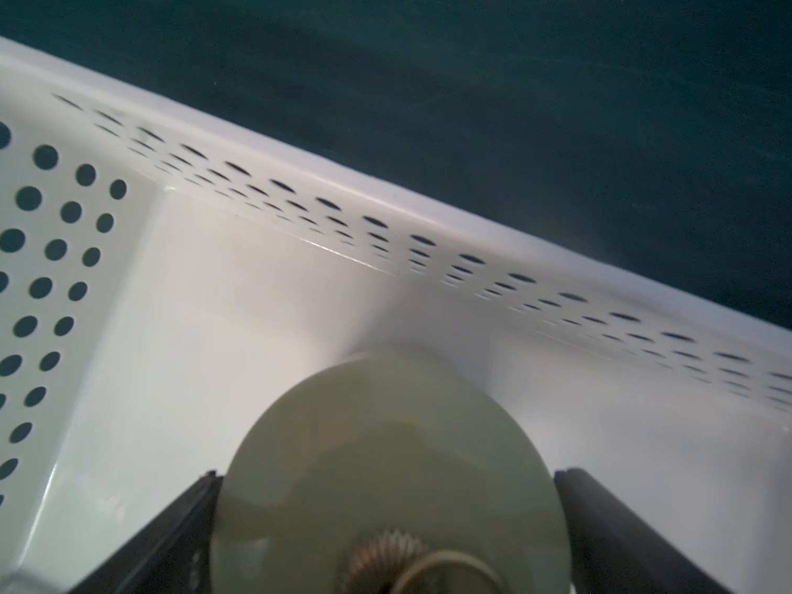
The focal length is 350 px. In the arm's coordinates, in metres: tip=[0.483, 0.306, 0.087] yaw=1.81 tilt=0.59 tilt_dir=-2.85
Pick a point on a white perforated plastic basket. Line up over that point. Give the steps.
White perforated plastic basket: at (250, 260)
Going straight down, the gripper lands at: (387, 503)
Offset right in the image ≈ -0.068 m
Offset up in the image ≈ 0.076 m
Image right, in the arm's axes = (cos(yaw), sin(yaw)) = (cos(1.81), sin(1.81)) = (-0.237, 0.972)
Image up, in the arm's axes = (-sin(yaw), cos(yaw)) = (-0.972, -0.237)
Move = offset right × image right + offset up × image up = -0.068 × (-0.237, 0.972) + 0.076 × (-0.972, -0.237) = (-0.058, -0.084) m
Goal = tip + move = (0.483, 0.306) + (-0.058, -0.084) = (0.425, 0.222) m
Distance to move = √((-0.058)² + (-0.084)²) = 0.102 m
Lined up to begin with (within 0.02 m)? 0.102 ≥ 0.02, so no
